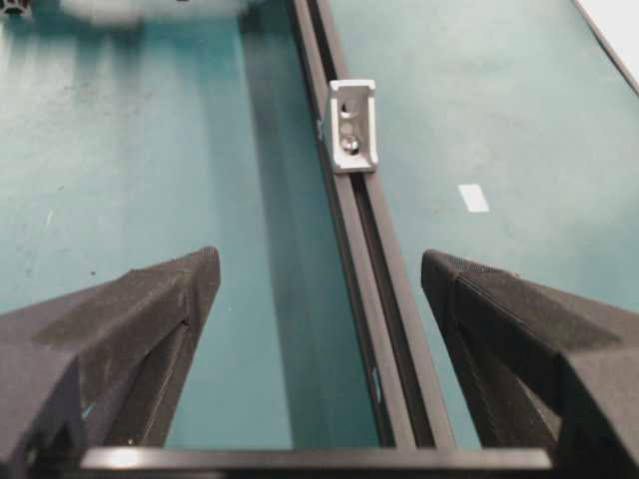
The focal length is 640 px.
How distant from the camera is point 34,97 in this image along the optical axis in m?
0.328

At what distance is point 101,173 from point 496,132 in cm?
21.0

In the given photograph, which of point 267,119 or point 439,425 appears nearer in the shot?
point 439,425

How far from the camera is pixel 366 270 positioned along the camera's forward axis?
23.6 cm

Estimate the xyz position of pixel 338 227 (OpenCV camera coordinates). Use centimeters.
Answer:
(1.2, -0.3, 25.8)

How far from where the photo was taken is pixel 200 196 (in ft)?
0.977

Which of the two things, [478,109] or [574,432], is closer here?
[574,432]

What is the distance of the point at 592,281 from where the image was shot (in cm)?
28.9

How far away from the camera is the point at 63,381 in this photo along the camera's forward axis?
3.73 inches

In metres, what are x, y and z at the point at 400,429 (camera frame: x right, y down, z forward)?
(0.028, 0.060, 0.195)

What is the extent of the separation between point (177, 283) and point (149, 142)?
0.648 feet

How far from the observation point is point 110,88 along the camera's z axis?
13.35 inches

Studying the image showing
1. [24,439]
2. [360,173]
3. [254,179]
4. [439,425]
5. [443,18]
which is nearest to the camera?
[24,439]

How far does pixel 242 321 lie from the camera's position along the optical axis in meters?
0.258

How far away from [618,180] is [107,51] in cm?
28.9

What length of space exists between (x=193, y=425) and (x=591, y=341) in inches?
6.55

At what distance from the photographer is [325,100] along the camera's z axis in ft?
0.963

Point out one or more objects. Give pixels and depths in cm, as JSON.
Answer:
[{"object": "rail", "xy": [374, 300], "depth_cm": 22.7}, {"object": "fitting", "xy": [351, 126], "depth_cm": 27.8}]
